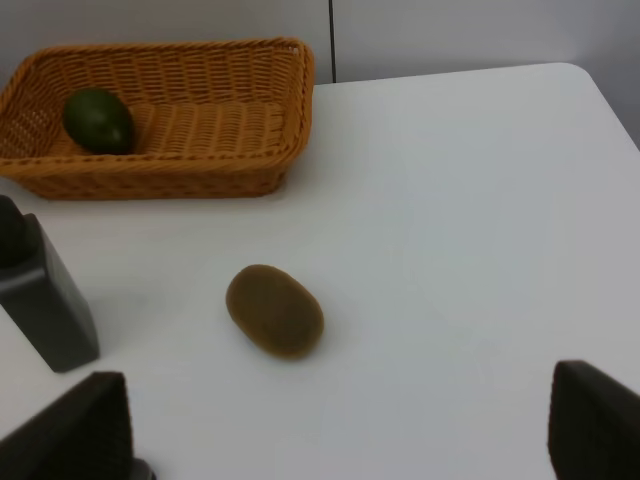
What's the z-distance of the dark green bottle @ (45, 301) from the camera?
0.386 m.
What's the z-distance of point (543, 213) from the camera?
0.527 m.
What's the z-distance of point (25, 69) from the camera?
0.612 m.
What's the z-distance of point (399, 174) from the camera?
0.577 m.
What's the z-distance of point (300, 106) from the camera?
0.552 m.
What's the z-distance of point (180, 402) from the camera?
0.422 m.
